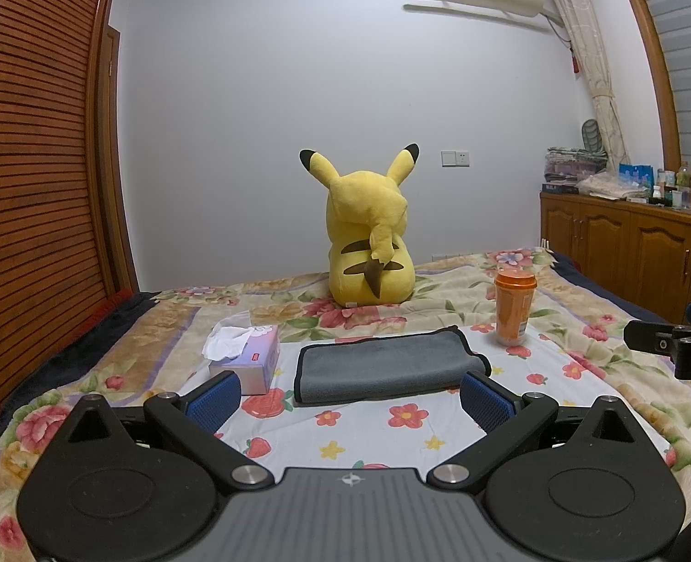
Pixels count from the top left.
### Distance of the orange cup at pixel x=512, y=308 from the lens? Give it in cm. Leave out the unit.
56.0

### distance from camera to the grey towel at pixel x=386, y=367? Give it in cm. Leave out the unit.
53.3

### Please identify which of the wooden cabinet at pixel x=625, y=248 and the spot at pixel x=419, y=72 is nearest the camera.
wooden cabinet at pixel x=625, y=248

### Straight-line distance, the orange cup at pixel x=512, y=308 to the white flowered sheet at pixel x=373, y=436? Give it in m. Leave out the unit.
0.347

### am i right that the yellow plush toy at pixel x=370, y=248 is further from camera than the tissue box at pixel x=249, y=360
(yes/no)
Yes.

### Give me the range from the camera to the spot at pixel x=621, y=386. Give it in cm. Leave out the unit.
39.6

